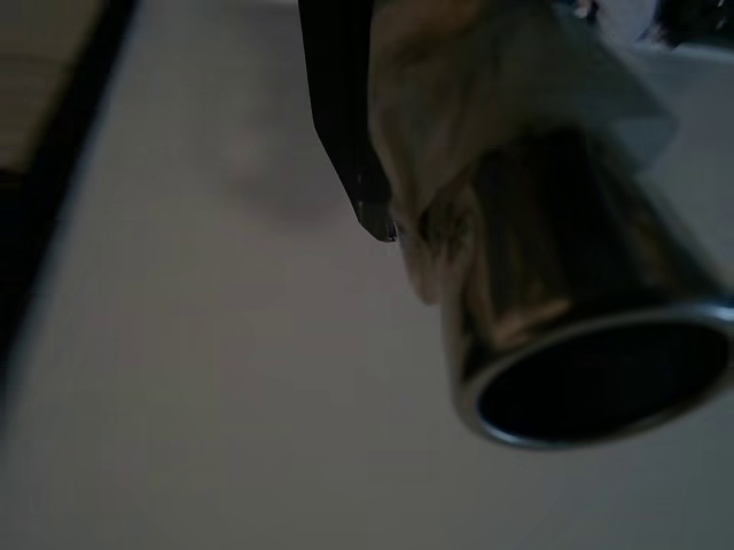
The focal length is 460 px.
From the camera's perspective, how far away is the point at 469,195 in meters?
0.052

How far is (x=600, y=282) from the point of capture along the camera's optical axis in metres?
0.043

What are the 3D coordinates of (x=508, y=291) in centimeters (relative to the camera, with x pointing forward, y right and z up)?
(4.5, 1.4, -0.1)

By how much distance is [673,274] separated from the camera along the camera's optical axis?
6.6 cm

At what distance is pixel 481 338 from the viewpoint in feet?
0.154

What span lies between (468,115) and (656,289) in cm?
2.9

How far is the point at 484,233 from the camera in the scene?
0.049 meters

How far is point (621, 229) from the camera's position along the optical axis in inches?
2.19

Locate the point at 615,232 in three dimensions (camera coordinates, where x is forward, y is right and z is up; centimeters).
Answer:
(4.7, 2.5, 0.5)

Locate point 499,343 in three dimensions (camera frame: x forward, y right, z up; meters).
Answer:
(0.045, 0.013, -0.006)

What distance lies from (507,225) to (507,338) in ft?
0.039

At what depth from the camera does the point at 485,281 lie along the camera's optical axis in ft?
0.154

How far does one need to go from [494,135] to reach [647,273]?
0.072 ft

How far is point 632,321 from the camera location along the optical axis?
1.72 inches

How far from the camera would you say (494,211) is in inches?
1.92

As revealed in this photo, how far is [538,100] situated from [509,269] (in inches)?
0.88
